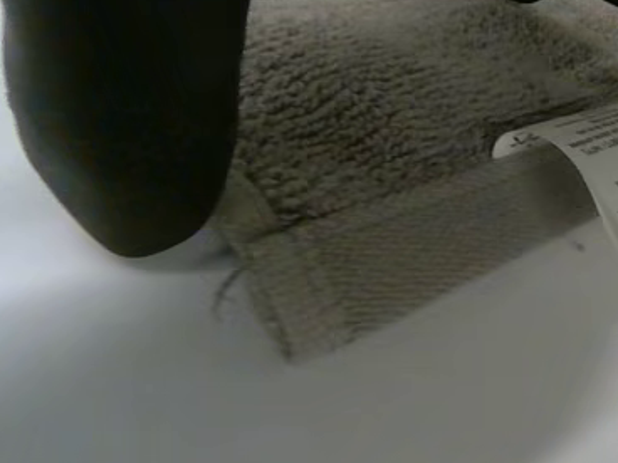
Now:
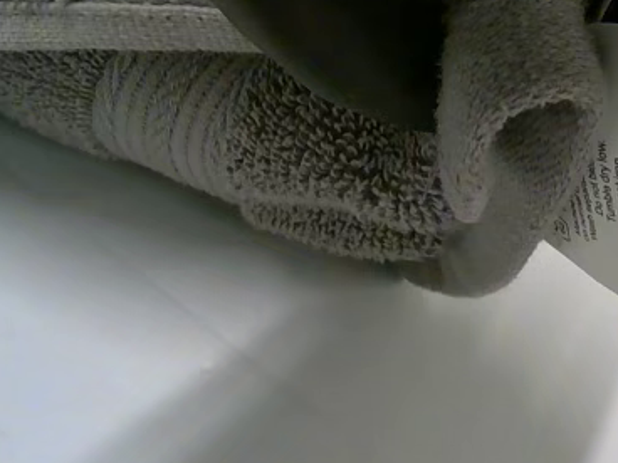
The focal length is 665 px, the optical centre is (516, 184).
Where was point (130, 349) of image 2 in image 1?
out of view
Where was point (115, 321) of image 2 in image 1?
out of view
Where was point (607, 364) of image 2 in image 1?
out of view
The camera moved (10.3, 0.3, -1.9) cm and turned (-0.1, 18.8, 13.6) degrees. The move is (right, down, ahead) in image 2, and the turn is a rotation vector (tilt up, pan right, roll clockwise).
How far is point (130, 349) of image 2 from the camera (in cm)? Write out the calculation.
In image 1: out of view, so can't triangulate
Estimated depth ≈ 15.2 cm
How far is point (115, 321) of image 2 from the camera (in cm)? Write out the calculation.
In image 1: out of view, so can't triangulate
Estimated depth ≈ 15.6 cm
